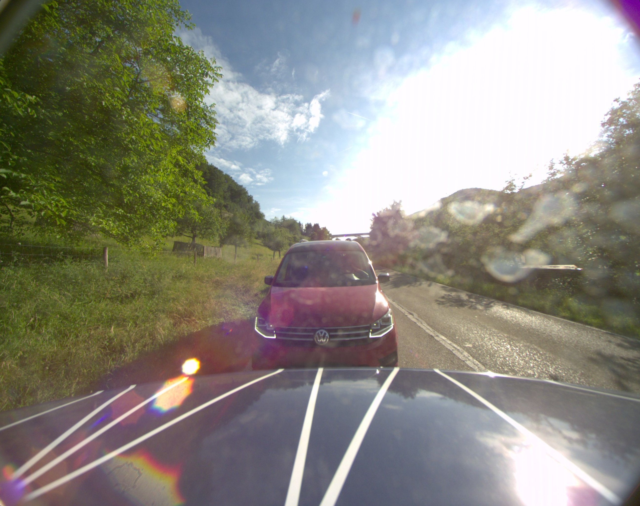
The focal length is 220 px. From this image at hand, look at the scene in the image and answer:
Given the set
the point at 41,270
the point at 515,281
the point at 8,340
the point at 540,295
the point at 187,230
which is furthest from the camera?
the point at 187,230

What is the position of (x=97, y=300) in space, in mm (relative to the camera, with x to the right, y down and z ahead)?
(-5125, 1025, 5141)

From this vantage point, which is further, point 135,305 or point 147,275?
point 147,275

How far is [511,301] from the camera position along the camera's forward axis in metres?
6.51

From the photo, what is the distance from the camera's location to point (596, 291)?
6.03 metres

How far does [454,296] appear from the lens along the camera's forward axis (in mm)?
7786

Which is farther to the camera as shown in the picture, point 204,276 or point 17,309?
point 204,276

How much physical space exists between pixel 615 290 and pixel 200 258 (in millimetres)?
15746

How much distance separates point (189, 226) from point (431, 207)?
2136 cm

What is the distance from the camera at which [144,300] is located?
5973 mm

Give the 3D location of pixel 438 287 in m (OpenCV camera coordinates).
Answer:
(5.13, 1.39, 9.82)

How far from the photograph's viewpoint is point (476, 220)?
17.9 meters

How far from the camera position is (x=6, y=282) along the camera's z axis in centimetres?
393

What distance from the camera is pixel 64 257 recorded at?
7374 millimetres

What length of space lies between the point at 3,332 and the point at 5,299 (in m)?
1.41

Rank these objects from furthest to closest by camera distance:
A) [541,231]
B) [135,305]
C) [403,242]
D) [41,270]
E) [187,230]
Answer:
[403,242]
[187,230]
[541,231]
[41,270]
[135,305]

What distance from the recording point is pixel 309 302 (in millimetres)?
2887

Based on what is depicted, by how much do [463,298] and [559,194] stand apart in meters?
4.85

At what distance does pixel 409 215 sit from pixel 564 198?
86.7 ft

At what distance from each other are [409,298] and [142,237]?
29.9 ft

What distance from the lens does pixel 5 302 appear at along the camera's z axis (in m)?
3.83

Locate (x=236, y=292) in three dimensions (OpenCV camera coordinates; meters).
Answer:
(-3.18, 1.38, 8.43)

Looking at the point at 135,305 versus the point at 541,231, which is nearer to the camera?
the point at 135,305
